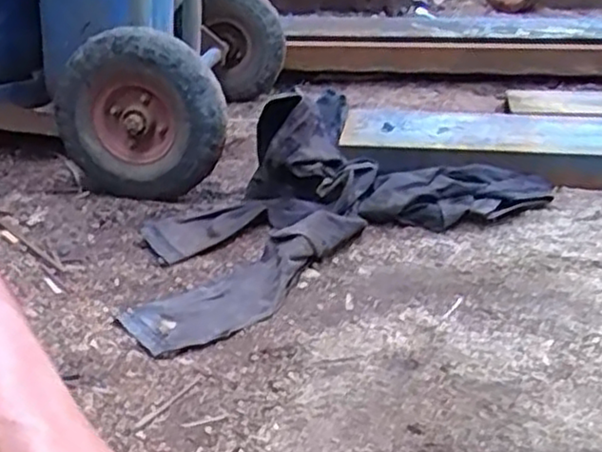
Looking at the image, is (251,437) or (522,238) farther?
(522,238)

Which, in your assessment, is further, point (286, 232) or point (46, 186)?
point (46, 186)

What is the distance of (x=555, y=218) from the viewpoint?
3.020 feet

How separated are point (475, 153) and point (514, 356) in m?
0.409

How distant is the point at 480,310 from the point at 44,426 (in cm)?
53.7

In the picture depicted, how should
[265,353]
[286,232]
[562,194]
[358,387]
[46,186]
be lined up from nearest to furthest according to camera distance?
[358,387], [265,353], [286,232], [562,194], [46,186]

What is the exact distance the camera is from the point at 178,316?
75.0cm

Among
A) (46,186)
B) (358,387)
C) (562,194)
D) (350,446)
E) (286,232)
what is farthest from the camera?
(46,186)

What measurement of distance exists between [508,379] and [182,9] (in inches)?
38.14

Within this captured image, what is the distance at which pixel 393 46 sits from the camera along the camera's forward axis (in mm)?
1535

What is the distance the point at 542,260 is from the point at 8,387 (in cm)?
67.7

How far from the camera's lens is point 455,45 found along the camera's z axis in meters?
1.540

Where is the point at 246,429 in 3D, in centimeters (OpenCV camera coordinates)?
(-4.3, 16.3, 57.5)

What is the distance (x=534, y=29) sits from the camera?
5.391 ft

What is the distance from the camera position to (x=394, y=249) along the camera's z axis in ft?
2.846

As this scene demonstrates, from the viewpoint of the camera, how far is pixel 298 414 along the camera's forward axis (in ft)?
1.937

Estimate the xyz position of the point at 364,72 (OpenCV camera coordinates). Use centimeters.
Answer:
(13.9, -33.5, 156.6)

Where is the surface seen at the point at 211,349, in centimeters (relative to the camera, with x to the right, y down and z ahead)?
(-8.6, 11.9, 69.3)

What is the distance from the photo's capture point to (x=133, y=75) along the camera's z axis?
0.971 m

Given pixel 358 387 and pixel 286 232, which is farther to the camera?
pixel 286 232

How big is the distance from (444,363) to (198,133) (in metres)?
0.490

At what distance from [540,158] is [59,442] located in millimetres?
850

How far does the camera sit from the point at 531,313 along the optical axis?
721mm
